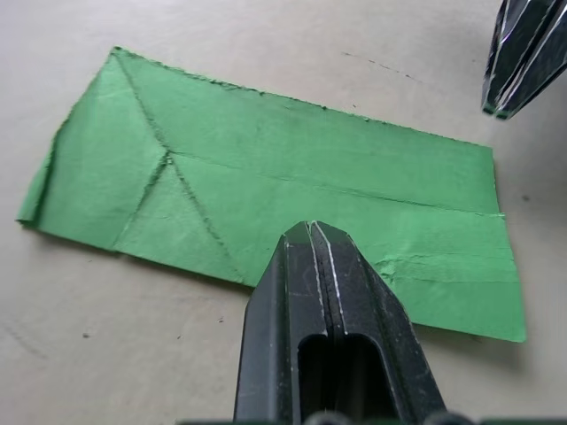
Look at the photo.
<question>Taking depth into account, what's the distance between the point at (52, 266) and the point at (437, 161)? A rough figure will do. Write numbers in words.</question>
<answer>One hundred thirty millimetres</answer>
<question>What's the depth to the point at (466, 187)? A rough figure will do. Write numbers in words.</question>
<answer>One hundred twenty-five millimetres</answer>
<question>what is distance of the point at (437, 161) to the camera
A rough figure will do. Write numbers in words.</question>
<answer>One hundred twenty-eight millimetres</answer>
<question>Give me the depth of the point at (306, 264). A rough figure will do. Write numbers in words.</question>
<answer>Seventy-one millimetres</answer>
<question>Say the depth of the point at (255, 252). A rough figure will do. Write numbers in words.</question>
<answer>One hundred four millimetres</answer>
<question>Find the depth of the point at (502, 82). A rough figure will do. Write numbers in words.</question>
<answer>One hundred four millimetres</answer>
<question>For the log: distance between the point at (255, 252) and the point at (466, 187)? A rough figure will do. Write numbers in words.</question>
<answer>Eighty millimetres</answer>
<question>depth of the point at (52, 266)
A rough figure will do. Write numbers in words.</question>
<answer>Ninety-seven millimetres</answer>
